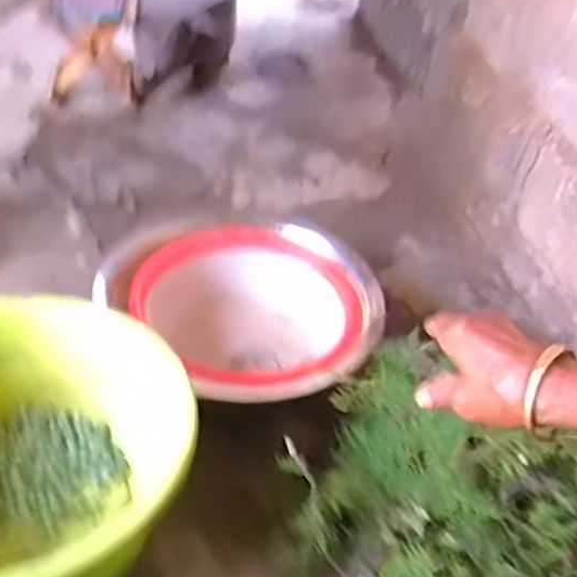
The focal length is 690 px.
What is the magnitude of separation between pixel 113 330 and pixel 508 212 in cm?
92.0

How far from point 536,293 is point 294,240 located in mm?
483

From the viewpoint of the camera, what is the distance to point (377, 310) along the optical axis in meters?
1.097

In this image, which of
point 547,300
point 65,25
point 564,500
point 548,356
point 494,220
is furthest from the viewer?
point 65,25

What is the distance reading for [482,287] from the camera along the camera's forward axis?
53.37 inches

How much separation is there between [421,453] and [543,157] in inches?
28.26

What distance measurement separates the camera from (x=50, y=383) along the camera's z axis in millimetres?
1018

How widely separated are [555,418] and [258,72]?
187.9 cm

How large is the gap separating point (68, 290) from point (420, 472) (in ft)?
2.374

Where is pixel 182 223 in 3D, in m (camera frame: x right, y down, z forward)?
(-0.218, -0.131, 1.409)

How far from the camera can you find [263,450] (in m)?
1.036

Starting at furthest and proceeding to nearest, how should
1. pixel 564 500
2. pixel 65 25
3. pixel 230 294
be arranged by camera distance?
pixel 65 25
pixel 230 294
pixel 564 500

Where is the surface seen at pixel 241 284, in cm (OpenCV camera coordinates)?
(-8.3, -0.6, 119.7)

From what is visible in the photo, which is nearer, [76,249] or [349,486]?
[349,486]

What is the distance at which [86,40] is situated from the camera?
5.801ft

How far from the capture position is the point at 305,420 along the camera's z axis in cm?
103.1

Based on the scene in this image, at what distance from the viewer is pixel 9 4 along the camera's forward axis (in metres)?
2.187

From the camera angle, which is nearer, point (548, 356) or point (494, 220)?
point (548, 356)

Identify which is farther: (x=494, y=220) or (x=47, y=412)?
(x=494, y=220)

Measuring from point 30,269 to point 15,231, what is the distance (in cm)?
13.9

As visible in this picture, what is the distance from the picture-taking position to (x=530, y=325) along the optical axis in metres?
1.317

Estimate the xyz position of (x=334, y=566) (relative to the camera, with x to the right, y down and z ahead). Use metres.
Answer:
(0.055, 0.341, 0.845)

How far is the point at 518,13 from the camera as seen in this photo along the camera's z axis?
4.394 ft
